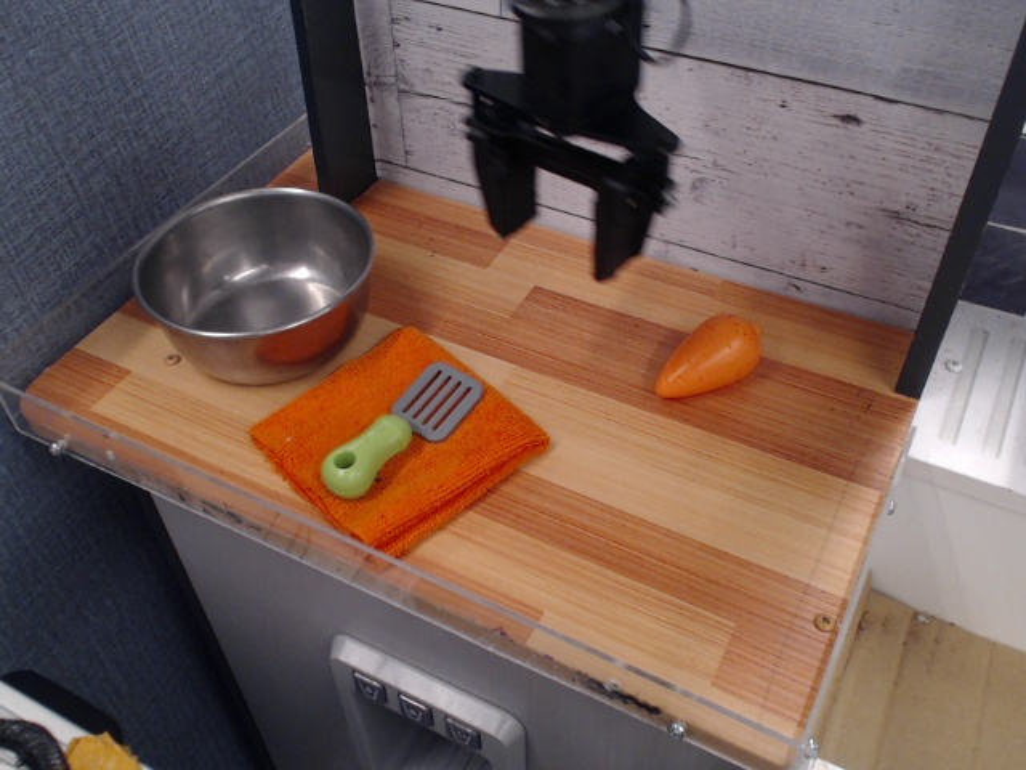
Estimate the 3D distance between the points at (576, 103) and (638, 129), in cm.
2.6
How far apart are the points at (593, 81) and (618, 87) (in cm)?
1.9
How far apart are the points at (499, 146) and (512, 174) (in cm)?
2.0
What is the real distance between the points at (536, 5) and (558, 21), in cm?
1.3
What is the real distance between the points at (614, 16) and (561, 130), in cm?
4.6
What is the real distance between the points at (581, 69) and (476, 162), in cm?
7.4
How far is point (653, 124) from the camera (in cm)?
37.5
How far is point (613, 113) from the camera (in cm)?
38.3
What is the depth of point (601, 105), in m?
0.382
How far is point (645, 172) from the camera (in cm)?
37.8
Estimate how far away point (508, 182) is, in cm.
42.5
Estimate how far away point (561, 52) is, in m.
0.358
